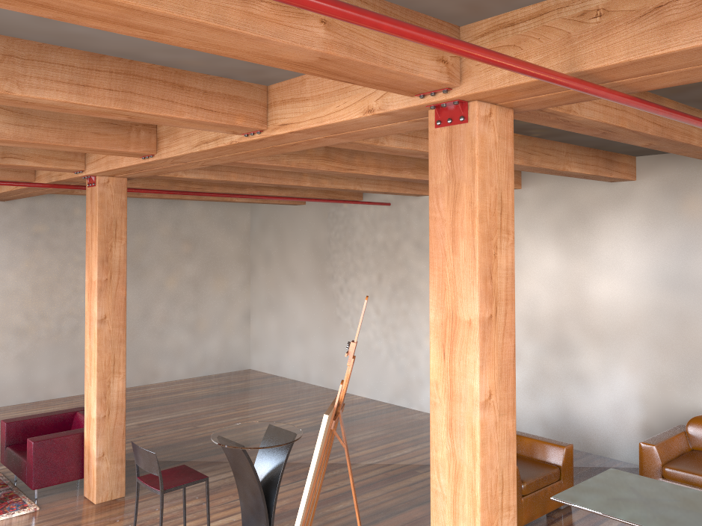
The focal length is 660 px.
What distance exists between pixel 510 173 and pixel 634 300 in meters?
4.91

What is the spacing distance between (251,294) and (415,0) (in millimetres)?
10744

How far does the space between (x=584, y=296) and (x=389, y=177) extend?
9.26 feet

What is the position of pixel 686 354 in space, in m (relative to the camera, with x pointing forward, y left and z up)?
(6.97, -3.50, -0.95)

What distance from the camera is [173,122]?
3705 millimetres

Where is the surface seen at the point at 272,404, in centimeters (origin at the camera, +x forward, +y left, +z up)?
(1015, 119, -214)

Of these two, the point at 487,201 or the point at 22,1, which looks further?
the point at 487,201

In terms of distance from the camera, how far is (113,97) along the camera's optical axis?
3321 millimetres

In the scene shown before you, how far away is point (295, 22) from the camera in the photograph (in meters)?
2.26

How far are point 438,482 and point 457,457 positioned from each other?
0.18m

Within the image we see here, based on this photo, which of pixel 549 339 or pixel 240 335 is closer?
pixel 549 339

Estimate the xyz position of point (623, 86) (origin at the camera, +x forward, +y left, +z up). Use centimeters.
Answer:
(271, -113, 73)

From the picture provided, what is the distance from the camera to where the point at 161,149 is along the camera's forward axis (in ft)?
16.4

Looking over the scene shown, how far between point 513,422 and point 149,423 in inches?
277

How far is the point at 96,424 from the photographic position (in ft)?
20.6

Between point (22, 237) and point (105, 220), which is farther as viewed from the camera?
point (22, 237)

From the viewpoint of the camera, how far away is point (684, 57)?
90.2 inches

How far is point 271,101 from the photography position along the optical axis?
3.93 m

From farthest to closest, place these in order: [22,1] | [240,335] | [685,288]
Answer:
1. [240,335]
2. [685,288]
3. [22,1]

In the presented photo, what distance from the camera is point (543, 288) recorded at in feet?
26.9

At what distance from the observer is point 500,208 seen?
3.09 metres

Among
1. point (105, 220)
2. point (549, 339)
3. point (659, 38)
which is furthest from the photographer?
point (549, 339)

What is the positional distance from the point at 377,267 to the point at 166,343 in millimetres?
4181
